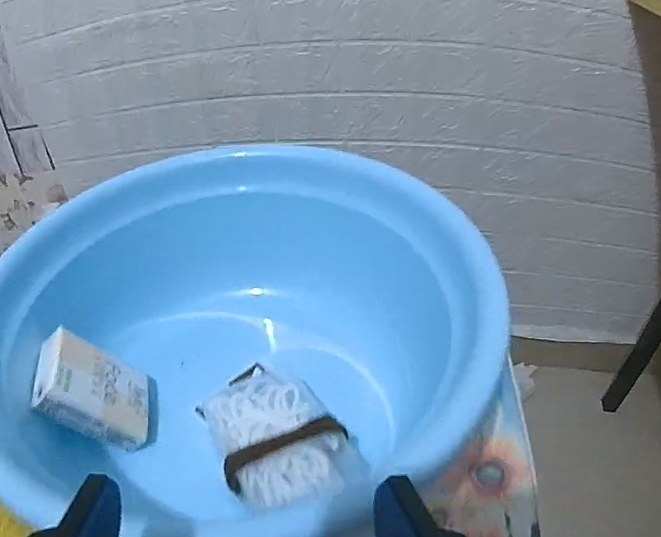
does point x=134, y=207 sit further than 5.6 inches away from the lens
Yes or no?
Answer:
yes
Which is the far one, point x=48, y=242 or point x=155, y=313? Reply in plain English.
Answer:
Probably point x=155, y=313.
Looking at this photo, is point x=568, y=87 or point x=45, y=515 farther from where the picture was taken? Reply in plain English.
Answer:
I'd go with point x=568, y=87.
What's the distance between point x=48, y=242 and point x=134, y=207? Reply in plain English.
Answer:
Approximately 2.4 inches.
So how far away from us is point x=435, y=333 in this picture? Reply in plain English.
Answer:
It's 9.4 inches away.
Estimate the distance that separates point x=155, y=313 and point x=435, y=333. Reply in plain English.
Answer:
My estimate is 7.1 inches.
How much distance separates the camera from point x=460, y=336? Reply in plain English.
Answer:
Roughly 8.2 inches from the viewpoint.
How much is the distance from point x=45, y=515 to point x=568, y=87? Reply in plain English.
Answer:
Somewhere around 28.7 inches.
